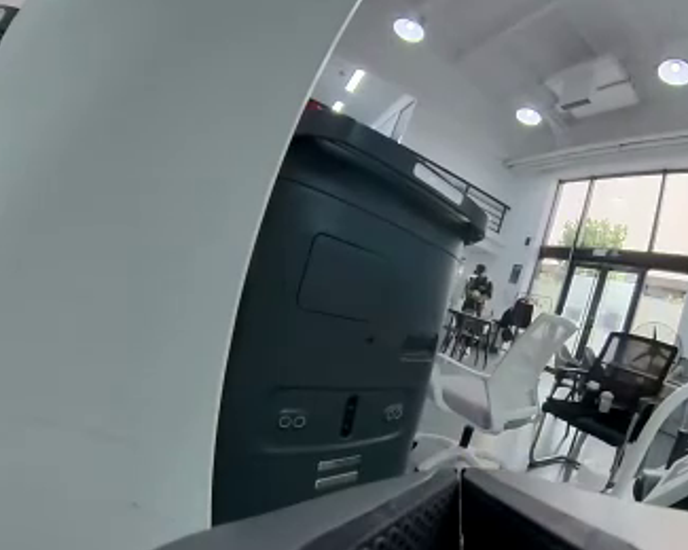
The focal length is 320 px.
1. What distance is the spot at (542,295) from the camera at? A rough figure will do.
~539 centimetres
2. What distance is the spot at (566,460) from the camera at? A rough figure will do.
~170 centimetres
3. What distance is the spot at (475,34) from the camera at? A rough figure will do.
~434 centimetres
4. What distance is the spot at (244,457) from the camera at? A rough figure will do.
~49 centimetres
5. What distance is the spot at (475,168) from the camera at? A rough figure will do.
~601 centimetres
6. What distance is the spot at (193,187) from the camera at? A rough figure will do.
~36 centimetres
